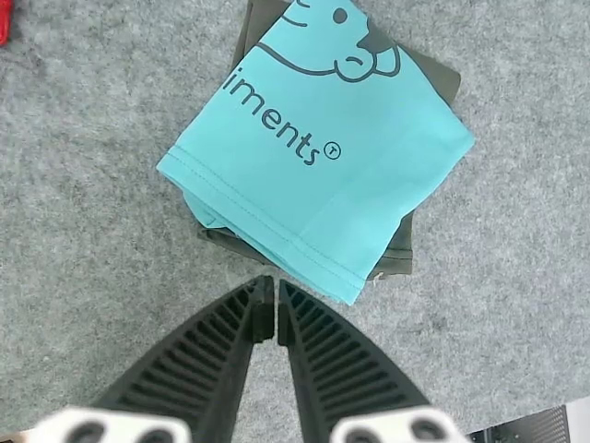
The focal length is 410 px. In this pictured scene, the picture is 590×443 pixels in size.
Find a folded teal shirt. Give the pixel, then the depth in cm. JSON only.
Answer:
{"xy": [318, 149], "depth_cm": 26.5}

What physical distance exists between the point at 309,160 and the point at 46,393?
0.223m

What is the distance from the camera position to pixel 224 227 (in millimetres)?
248

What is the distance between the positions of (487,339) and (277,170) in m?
0.237

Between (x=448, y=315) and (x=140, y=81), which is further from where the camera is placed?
(x=448, y=315)

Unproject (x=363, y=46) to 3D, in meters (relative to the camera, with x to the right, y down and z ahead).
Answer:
(0.039, -0.115, 0.274)

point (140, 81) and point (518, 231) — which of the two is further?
point (518, 231)

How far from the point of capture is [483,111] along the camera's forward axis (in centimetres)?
33.9

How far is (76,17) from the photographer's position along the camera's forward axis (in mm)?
257

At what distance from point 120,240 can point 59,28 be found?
135mm

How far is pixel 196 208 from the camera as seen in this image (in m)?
0.248

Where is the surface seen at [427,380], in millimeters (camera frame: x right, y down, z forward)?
(100, 129, 339)

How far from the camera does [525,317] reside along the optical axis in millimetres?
362

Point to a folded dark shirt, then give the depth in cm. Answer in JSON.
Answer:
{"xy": [400, 247], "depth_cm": 30.0}

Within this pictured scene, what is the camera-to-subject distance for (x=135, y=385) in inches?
3.37

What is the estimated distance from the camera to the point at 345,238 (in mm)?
253

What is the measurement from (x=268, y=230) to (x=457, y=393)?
228mm

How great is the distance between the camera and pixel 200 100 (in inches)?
10.99
